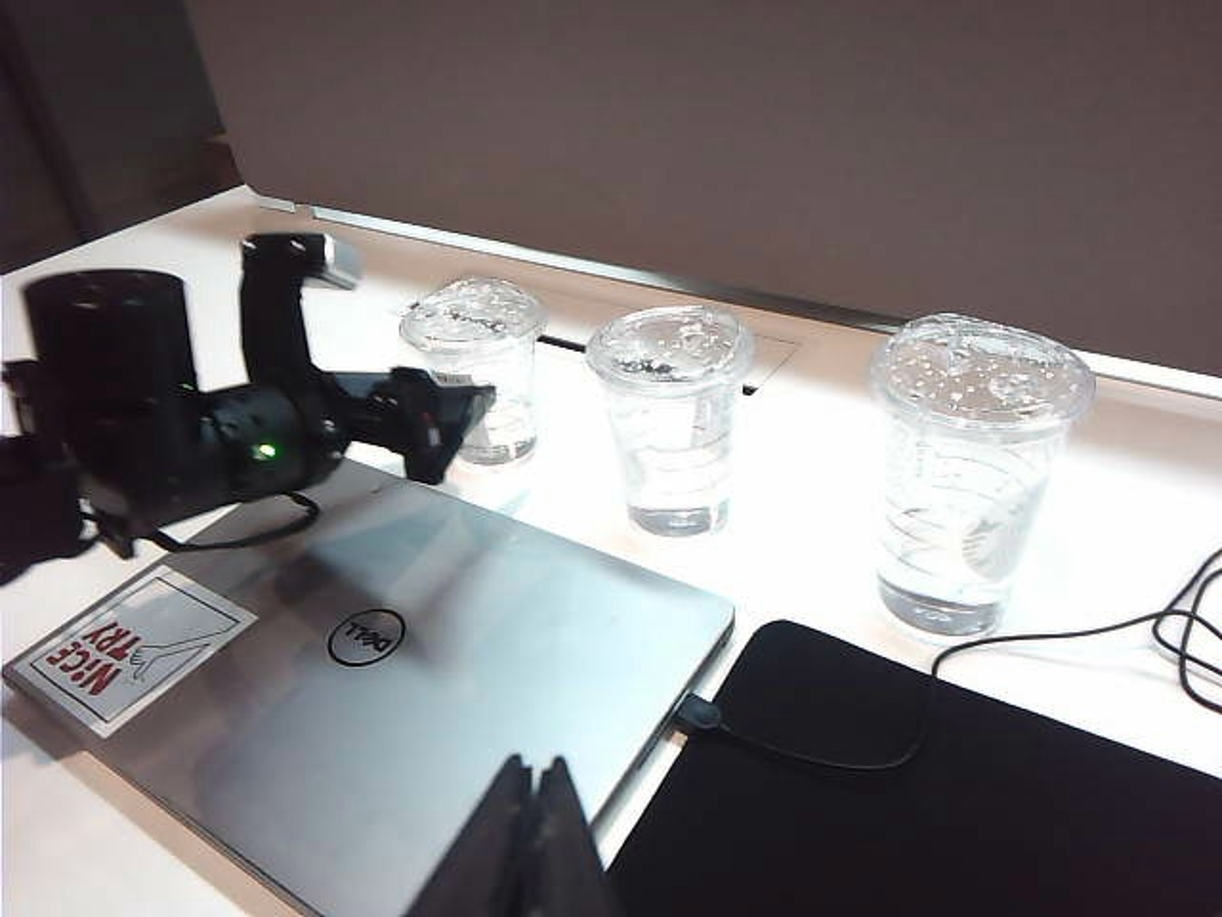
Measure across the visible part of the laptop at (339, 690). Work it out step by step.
Physical span ≈ 23.1 cm
Edge pixels: (224, 849), (473, 507)
Span in the image = √((473 - 224)² + (849 - 507)²) = 423 px
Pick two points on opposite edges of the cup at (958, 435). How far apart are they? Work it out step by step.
Physical span ≈ 15.6 cm
Edge pixels: (886, 606), (1005, 326)
Span in the image = √((1005 - 886)² + (606 - 326)²) = 304 px
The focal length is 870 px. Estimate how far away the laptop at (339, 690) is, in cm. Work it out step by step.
Distance from the camera = focal length × physical span / span in the image = 870 × 23.1 / 423 = 47.5 cm
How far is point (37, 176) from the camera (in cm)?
219.4
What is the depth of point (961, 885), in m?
0.346
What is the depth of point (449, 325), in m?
0.566
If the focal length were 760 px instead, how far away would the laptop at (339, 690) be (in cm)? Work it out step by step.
Distance from the camera = focal length × physical span / span in the image = 760 × 23.1 / 423 = 41.5 cm
